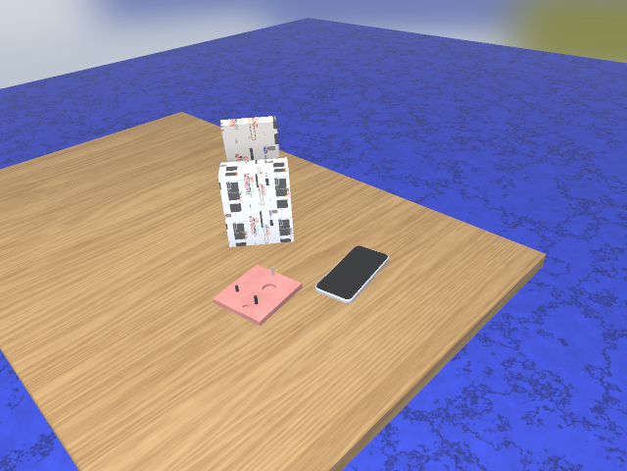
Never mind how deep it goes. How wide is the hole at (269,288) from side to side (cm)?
2.3
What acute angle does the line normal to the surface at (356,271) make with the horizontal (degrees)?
90
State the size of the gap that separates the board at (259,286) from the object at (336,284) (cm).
2.2
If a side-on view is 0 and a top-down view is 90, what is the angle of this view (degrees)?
33
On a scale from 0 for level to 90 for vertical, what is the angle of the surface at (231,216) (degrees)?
90
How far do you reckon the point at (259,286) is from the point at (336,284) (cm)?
12.9
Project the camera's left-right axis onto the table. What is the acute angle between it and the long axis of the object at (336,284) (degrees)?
56
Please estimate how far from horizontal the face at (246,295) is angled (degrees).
0
